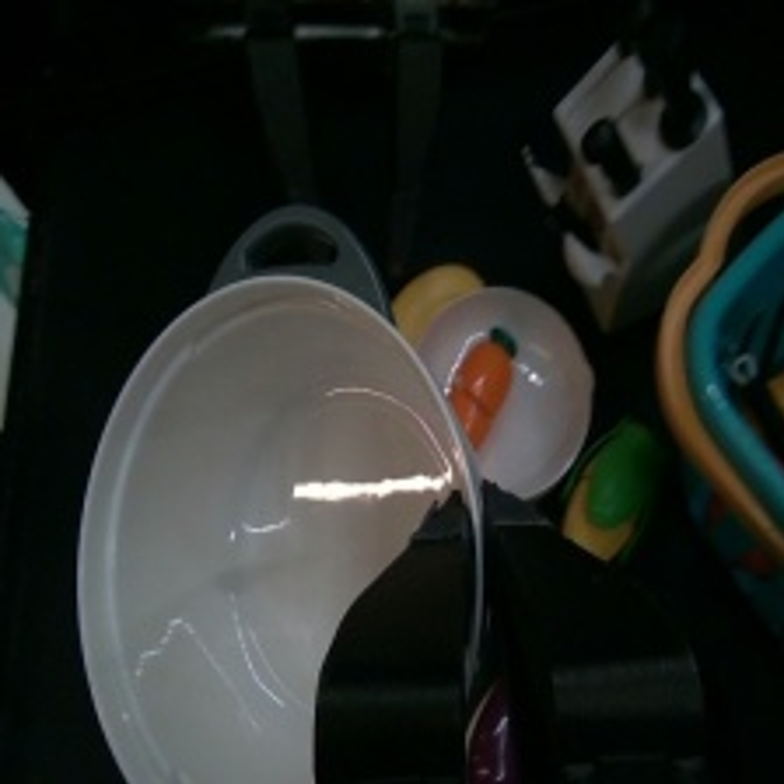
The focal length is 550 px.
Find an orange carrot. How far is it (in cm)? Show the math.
Pixel: (488, 376)
Opposite edges: (457, 375), (504, 398)
Size in the image = √((504 - 457)² + (398 - 375)²) = 52 px
Real size ≈ 3.3 cm
Depth = focal length · real size / size in the image = 550 · 3.3 / 52 = 34.9 cm
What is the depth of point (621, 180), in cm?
30.1
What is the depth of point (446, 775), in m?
0.070
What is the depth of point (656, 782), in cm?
7.0
